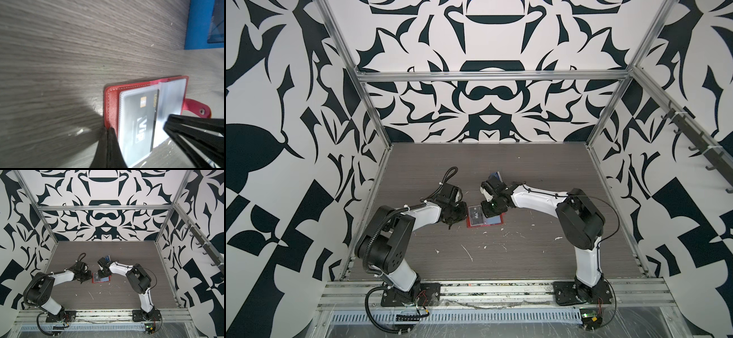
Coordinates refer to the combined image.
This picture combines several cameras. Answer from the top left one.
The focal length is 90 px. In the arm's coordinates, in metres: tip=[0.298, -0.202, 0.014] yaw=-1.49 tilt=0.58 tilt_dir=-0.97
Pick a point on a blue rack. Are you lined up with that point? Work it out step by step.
Blue rack: pixel (200, 29)
Where the gripper would land: (104, 134)
Gap right in the picture: about 0.138 m
Gap up in the picture: about 0.108 m
Picture right, in the arm's axes = (cos(yaw), sin(yaw)) = (cos(-1.49), sin(-1.49)) = (0.081, -0.997)
Picture up, in the arm's axes = (-sin(yaw), cos(yaw)) = (0.997, 0.081)
Move = gap right * picture right + gap up * picture up = 0.138 * (0.081, -0.997) + 0.108 * (0.997, 0.081) = (0.119, -0.129) m
Goal = tip + move = (0.298, -0.202) + (0.119, -0.129) = (0.417, -0.331) m
Length of the move = sqrt(0.119^2 + (-0.129)^2) = 0.176 m
Lined up (within 0.02 m)? 0.176 >= 0.02, so no
